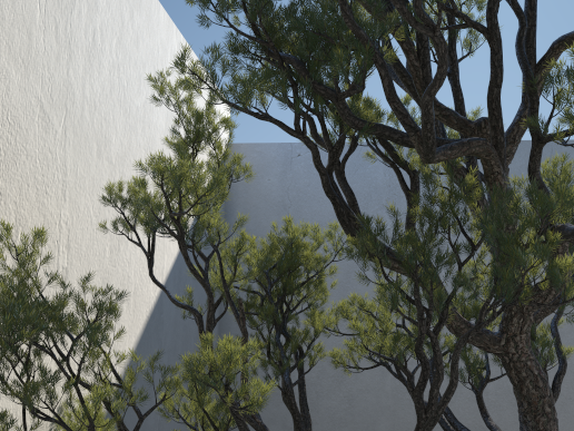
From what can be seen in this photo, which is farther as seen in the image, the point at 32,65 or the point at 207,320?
the point at 32,65

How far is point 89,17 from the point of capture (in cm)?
399

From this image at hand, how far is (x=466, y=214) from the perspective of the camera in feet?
9.09

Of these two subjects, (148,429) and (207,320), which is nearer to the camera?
(207,320)

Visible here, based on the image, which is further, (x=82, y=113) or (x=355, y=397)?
(x=355, y=397)

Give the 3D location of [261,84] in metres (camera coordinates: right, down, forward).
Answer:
(-0.07, -0.34, 2.64)

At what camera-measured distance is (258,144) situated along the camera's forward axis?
6.52 metres

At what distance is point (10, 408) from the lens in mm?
3200

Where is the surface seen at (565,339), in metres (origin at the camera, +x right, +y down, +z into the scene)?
(1.66, 0.74, 5.99)

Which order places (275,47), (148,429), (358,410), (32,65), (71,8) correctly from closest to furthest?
(275,47), (32,65), (71,8), (148,429), (358,410)

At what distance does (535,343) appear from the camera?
3.43 m

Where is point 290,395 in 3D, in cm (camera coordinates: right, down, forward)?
(2, 64, 348)

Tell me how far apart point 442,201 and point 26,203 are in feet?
4.71

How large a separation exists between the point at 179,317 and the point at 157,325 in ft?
1.42

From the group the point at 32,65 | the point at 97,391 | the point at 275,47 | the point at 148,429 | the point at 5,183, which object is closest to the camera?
the point at 97,391

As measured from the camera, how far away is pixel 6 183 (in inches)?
126

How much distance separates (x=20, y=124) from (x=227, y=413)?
1207 mm

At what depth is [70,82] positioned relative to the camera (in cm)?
378

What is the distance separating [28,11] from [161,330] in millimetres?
2062

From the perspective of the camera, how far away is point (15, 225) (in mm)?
3264

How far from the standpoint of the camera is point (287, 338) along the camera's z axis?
3739 mm

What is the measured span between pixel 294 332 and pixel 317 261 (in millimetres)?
302

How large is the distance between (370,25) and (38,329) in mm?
1158
